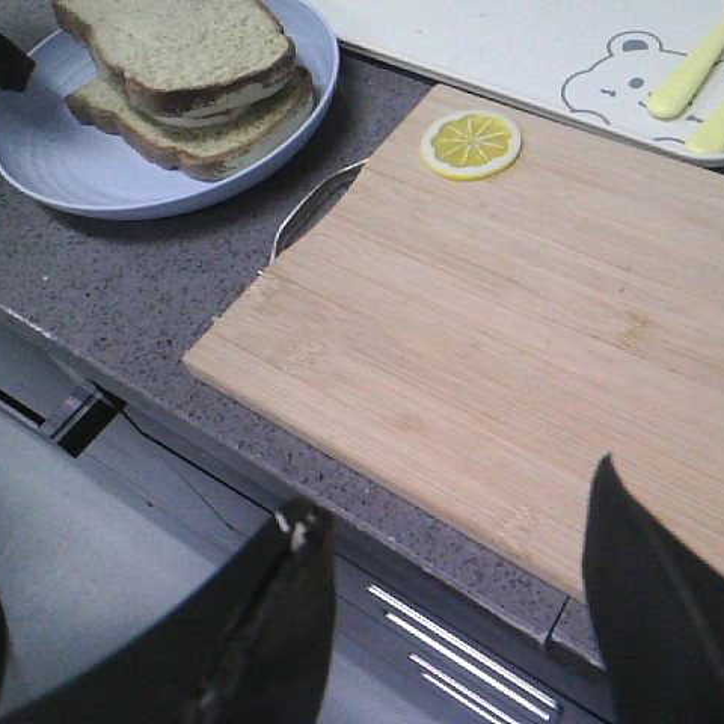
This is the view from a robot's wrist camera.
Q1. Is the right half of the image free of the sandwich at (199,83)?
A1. yes

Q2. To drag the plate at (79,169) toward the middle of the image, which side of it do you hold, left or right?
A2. right

